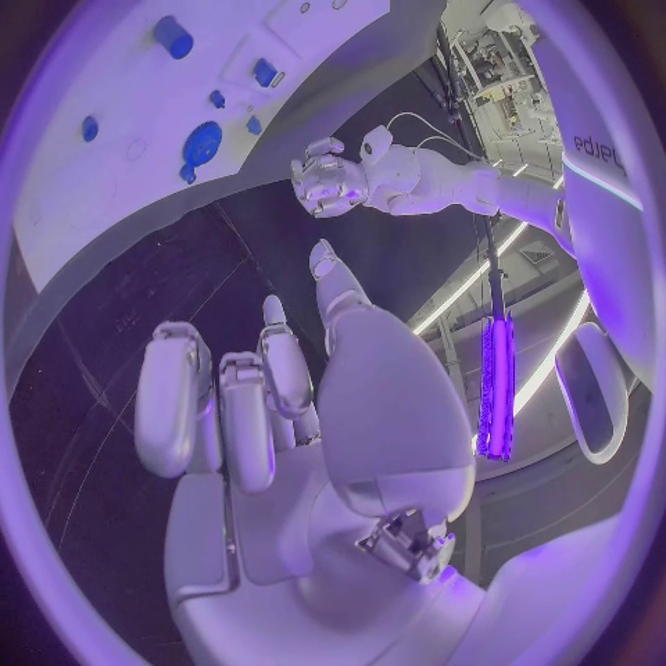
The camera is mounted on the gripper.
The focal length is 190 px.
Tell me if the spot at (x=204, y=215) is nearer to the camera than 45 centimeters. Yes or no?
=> no
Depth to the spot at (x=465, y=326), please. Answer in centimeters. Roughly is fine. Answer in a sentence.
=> The distance from the camera to the spot at (x=465, y=326) is 275 centimeters.
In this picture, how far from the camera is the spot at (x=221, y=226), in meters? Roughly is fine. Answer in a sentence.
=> The range from the camera to the spot at (x=221, y=226) is 0.77 meters.
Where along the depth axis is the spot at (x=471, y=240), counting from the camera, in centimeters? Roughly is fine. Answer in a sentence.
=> The spot at (x=471, y=240) sits 113 centimeters from the camera.
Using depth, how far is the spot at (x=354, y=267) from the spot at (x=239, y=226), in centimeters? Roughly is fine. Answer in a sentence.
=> As the crow flies, the spot at (x=354, y=267) to the spot at (x=239, y=226) is 68 centimeters.
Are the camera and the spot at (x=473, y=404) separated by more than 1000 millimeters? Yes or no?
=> yes
